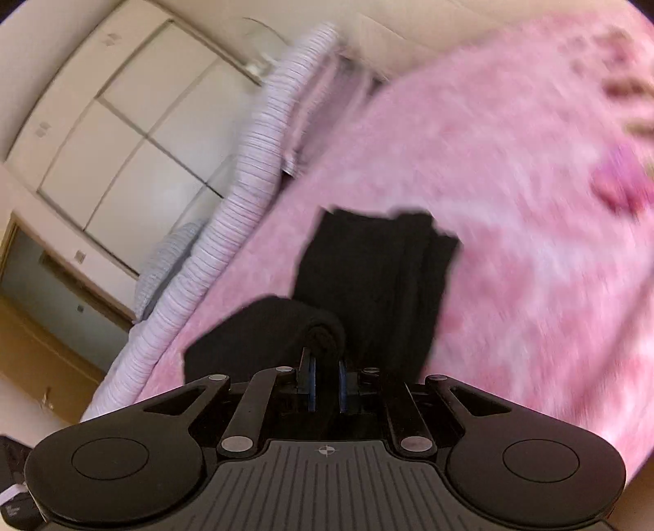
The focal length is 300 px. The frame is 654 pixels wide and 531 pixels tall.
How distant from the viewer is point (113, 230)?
6.255 ft

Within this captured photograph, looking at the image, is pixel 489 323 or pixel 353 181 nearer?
pixel 489 323

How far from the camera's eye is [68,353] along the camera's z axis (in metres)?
2.068

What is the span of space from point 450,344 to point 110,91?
8.625ft

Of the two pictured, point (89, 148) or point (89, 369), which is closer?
point (89, 148)

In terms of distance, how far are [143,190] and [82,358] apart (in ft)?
5.661

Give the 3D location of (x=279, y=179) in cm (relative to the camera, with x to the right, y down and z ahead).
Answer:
(-13.2, -29.4, 82.3)

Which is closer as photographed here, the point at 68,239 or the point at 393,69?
the point at 393,69

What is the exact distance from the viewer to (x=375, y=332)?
0.174 metres

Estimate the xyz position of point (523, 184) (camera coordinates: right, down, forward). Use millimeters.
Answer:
(157, -80, 199)

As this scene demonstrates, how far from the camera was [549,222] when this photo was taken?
16.3 cm

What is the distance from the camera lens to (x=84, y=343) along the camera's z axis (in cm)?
285.8

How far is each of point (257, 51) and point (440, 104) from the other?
1651 mm

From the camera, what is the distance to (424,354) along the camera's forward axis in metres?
0.167

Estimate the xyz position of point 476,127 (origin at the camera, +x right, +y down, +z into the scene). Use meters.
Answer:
(0.178, -0.187, 0.300)

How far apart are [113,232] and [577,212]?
2537 millimetres

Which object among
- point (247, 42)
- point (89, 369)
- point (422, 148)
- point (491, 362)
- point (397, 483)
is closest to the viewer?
point (397, 483)

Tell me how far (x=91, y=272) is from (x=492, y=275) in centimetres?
262.6

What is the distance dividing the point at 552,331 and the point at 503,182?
0.146m

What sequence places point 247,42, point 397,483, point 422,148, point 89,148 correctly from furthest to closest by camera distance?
point 89,148 → point 247,42 → point 422,148 → point 397,483

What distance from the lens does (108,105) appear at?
5.121 feet

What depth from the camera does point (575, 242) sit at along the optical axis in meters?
0.140

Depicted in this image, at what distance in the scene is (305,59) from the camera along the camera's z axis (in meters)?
0.675
